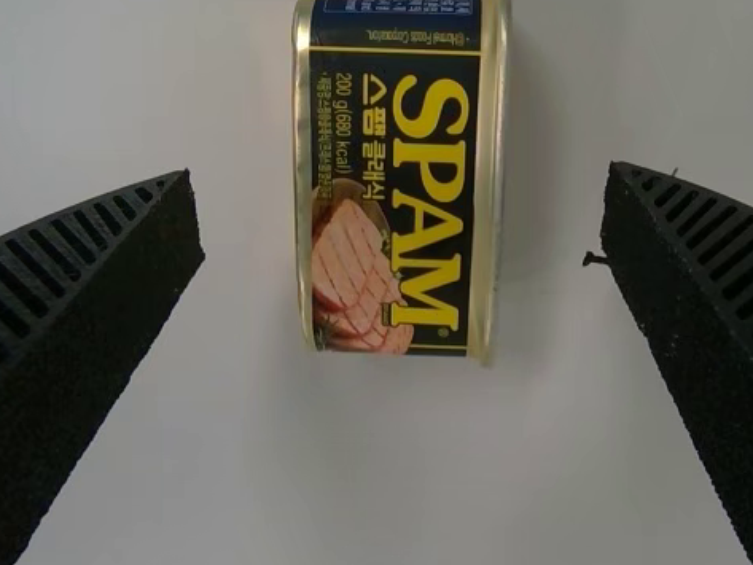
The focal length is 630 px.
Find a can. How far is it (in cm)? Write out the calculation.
Pixel: (435, 80)
Endpoints: (293, 173), (500, 173)
Size in pixels = 500 - 293 = 207 px
Actual size ≈ 5.1 cm
Depth = focal length * actual size / size in pixels = 630 * 5.1 / 207 = 15.5 cm
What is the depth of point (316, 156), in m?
0.152
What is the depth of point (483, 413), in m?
0.223
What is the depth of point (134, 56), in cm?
19.5
